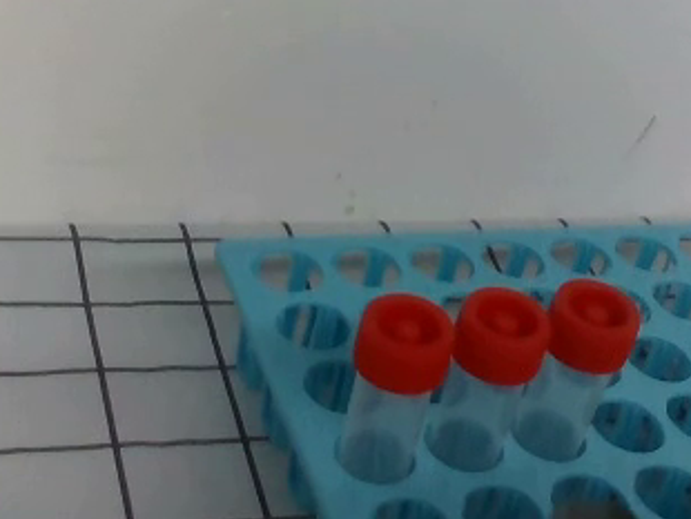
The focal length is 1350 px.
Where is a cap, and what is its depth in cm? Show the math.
Position in the image: (404, 333)
Edges: (404, 295), (404, 393)
Size in the image = 393 - 295 = 98 px
True size ≈ 3.3 cm
Distance = focal length * true size / size in the image = 1350 * 3.3 / 98 = 45.5 cm
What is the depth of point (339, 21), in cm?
58.9
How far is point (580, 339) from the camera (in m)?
0.448
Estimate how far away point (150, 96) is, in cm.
59.1
